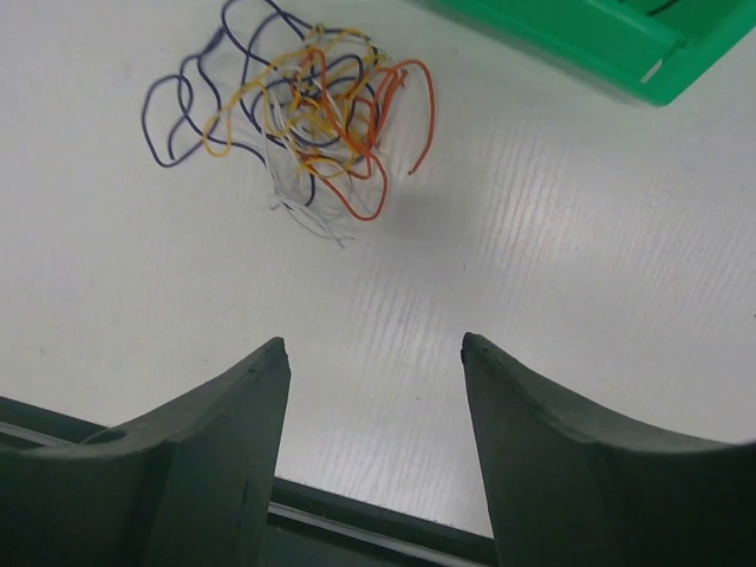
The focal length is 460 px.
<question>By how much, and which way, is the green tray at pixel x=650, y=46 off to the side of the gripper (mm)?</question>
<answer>right 108</answer>
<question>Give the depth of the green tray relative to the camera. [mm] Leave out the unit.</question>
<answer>180</answer>
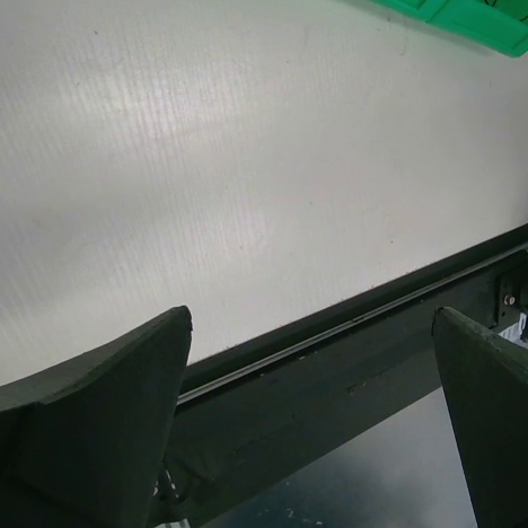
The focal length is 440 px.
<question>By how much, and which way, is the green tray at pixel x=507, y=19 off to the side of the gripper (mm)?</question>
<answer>right 156</answer>
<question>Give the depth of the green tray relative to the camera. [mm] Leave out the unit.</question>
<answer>353</answer>
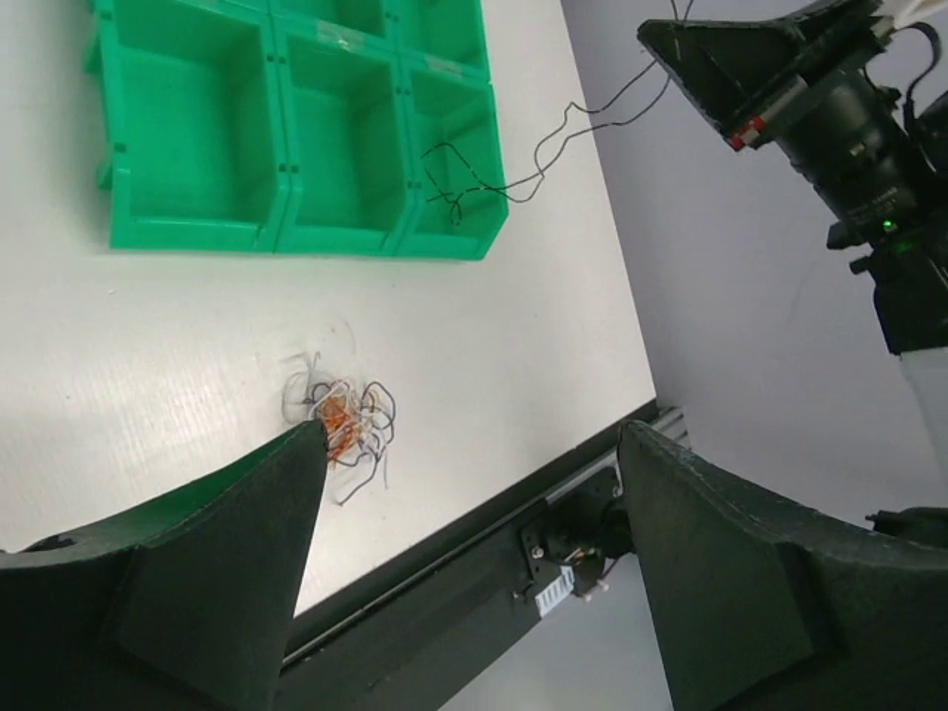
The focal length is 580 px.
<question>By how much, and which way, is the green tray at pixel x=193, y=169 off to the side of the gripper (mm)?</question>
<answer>left 236</answer>
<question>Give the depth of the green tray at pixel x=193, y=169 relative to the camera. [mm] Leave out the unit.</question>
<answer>479</answer>
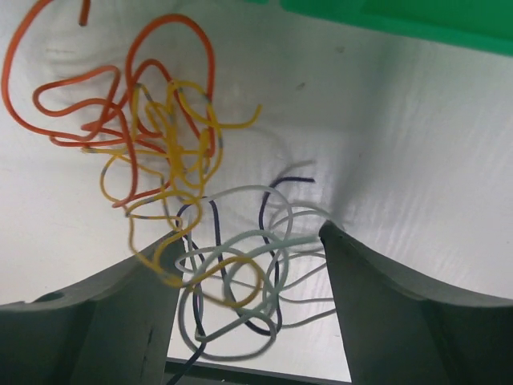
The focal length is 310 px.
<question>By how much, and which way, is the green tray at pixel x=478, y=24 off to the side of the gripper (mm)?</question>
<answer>right 47</answer>
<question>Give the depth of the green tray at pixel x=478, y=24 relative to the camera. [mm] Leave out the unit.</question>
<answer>64</answer>
